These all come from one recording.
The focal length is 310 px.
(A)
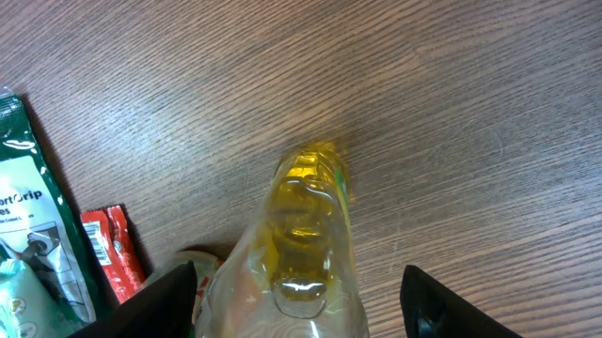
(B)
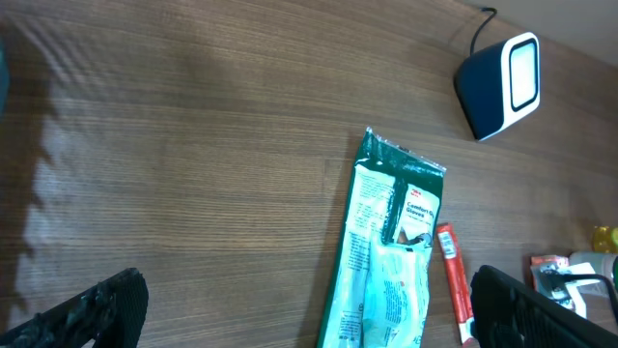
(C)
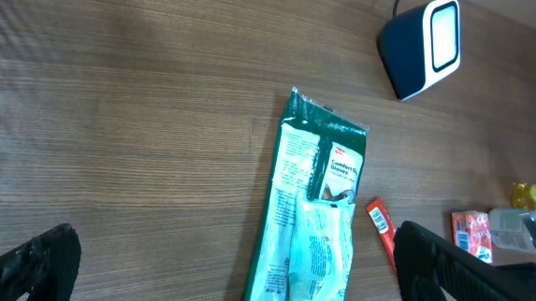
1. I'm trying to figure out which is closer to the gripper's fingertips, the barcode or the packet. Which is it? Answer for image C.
The packet.
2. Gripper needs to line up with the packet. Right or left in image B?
Right.
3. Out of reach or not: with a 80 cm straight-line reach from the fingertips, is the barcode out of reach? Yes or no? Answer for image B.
No.
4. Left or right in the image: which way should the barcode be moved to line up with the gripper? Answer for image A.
Right.
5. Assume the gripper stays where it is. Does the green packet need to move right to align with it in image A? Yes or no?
Yes.
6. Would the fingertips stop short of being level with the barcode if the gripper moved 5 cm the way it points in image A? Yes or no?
Yes.
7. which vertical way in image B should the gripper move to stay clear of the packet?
Up.
